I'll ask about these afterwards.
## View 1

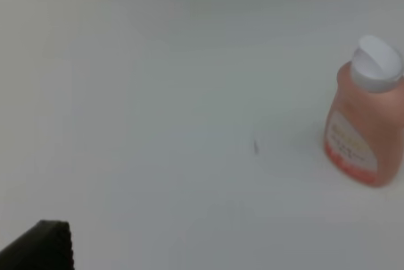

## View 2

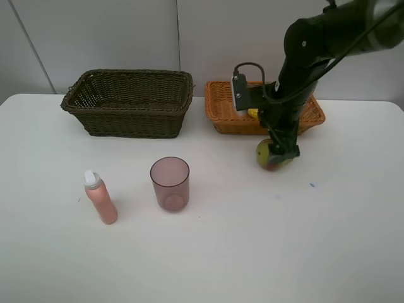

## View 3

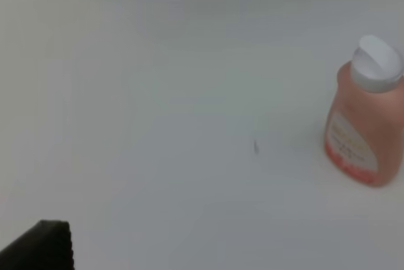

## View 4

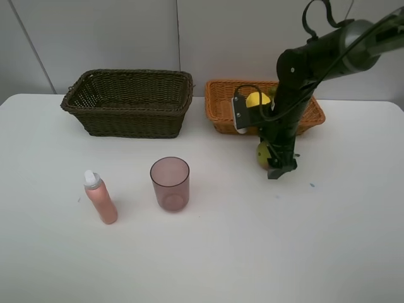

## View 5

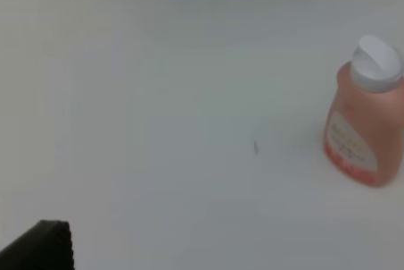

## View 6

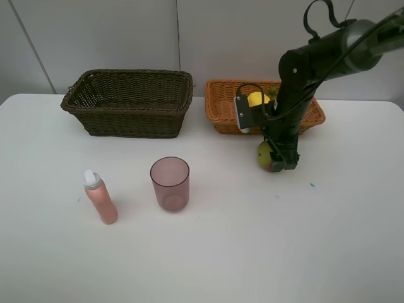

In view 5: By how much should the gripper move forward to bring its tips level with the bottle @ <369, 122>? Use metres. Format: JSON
{"result_m": 0.18}

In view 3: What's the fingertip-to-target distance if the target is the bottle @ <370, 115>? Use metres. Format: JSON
{"result_m": 0.20}

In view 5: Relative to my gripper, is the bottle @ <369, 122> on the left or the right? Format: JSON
{"result": "right"}

